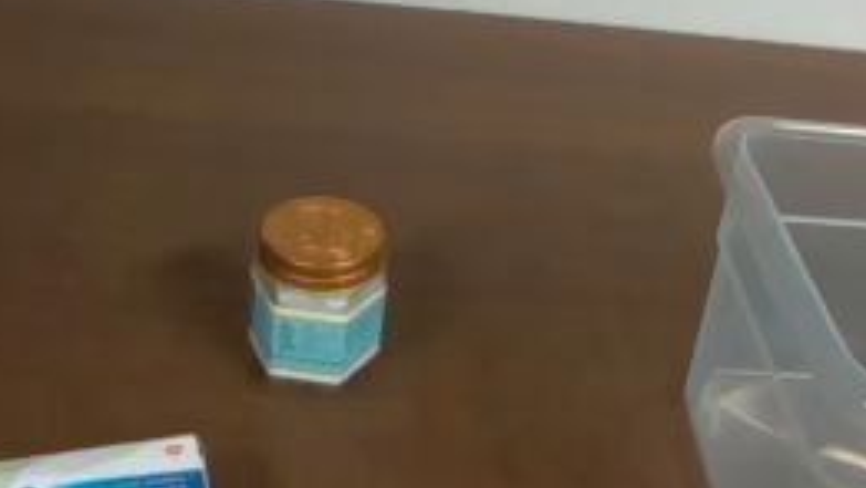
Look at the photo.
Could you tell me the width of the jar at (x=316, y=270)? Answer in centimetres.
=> approx. 4.0 centimetres
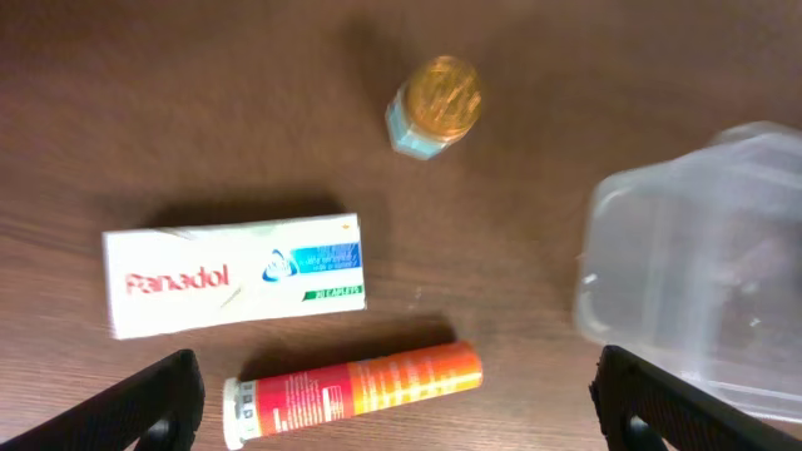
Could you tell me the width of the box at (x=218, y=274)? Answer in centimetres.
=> approx. 4.8 centimetres
